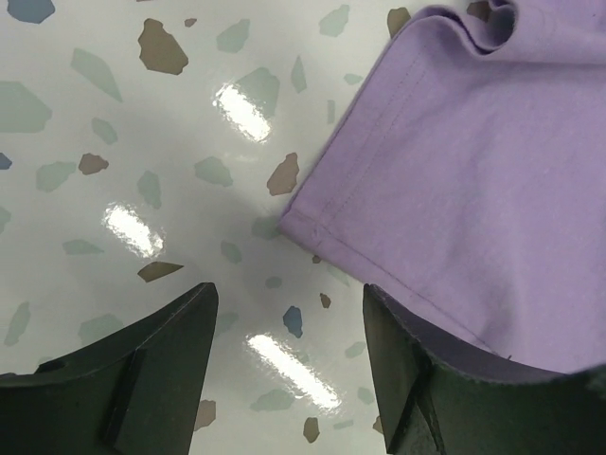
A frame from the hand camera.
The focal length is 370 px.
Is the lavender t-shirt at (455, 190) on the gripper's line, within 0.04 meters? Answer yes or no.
no
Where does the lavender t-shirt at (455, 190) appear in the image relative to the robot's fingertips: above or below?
above
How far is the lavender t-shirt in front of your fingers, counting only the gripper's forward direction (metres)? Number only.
0.055
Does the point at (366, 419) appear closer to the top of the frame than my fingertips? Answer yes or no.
no
